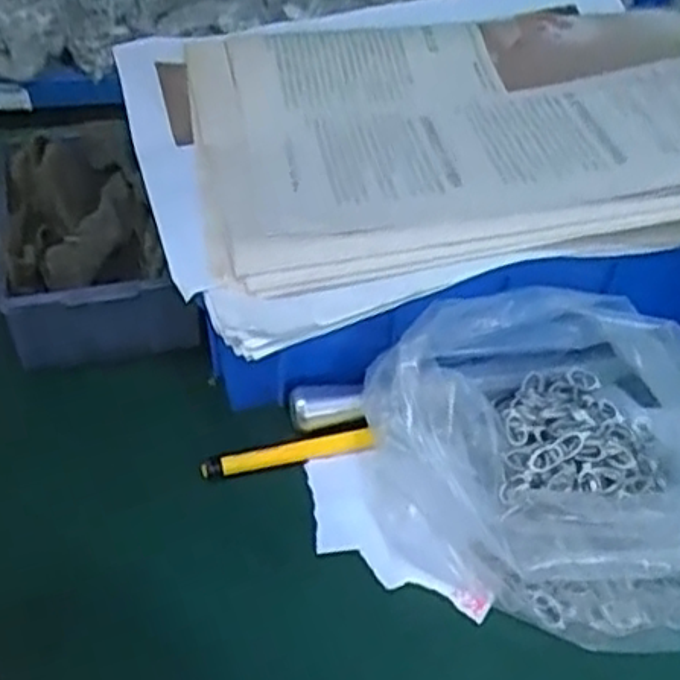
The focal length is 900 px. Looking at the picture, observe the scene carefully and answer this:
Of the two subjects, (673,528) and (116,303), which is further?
(116,303)

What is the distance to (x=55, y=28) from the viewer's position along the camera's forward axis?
6.686ft

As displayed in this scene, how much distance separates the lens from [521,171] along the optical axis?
0.394 metres

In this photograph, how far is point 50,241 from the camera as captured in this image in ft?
1.522

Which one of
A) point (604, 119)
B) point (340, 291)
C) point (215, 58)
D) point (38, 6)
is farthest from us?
point (38, 6)

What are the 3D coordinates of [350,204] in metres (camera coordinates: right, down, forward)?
(0.005, -0.056, 0.377)

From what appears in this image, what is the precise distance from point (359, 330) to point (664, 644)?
19.0 cm

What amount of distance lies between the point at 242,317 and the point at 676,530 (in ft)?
0.651

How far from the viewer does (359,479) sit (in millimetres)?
416

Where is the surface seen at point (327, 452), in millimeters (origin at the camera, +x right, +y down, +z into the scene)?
(-6, 54, 428)

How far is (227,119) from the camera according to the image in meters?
0.443

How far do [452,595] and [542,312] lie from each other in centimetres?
13.2

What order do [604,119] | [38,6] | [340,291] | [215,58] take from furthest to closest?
1. [38,6]
2. [215,58]
3. [604,119]
4. [340,291]

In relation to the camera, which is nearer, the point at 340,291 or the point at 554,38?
the point at 340,291

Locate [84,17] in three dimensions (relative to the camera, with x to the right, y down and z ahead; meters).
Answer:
(-0.561, -0.708, 2.022)

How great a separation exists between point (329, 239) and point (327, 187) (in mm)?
26

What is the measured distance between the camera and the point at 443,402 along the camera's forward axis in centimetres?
38.6

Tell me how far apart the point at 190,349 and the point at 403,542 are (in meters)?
0.159

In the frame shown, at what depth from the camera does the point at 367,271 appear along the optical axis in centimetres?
36.6

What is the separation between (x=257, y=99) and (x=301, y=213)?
0.090 m

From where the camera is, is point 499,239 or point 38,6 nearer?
point 499,239

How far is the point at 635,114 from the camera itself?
1.386 feet

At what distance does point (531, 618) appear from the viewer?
368 mm
